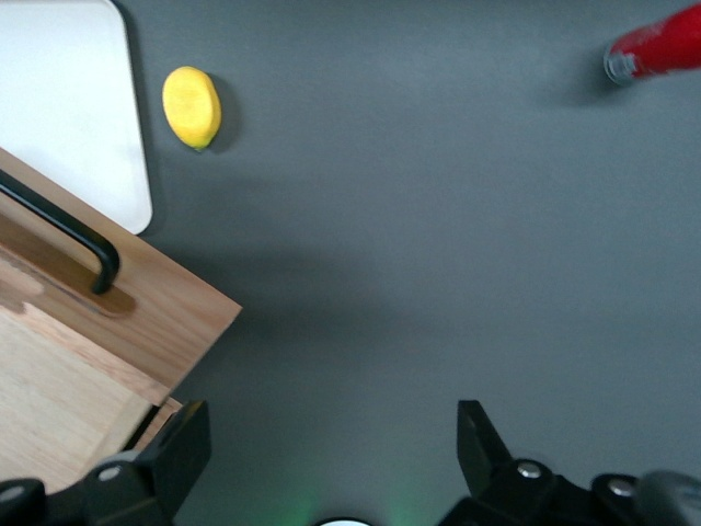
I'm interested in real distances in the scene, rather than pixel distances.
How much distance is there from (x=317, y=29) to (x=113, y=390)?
413mm

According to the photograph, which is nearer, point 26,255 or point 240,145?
point 26,255

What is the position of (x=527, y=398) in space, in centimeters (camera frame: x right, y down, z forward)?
(23.9, 18.8, 58.4)

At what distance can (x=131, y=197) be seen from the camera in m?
0.516

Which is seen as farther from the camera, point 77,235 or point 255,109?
point 255,109

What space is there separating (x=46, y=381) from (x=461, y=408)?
37.5 centimetres

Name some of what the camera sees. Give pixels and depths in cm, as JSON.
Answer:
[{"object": "red bottle", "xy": [658, 48], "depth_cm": 37.5}, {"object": "cream tray", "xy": [67, 99], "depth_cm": 48.5}, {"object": "yellow lemon", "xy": [192, 107], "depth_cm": 44.7}]

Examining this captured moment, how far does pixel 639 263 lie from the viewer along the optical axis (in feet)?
1.719

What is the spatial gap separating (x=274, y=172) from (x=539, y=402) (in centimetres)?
47.3

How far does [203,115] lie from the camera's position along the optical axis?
1.475 feet

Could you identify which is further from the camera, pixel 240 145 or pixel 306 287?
pixel 306 287

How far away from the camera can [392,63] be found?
0.467 metres

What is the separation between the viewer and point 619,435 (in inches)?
23.53

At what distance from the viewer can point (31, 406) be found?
0.363 metres

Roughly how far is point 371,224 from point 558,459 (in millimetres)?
445

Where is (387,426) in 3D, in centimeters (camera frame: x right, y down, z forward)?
(4.5, 23.5, 60.4)

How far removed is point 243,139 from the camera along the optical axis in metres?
0.495

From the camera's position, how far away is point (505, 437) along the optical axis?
604 mm
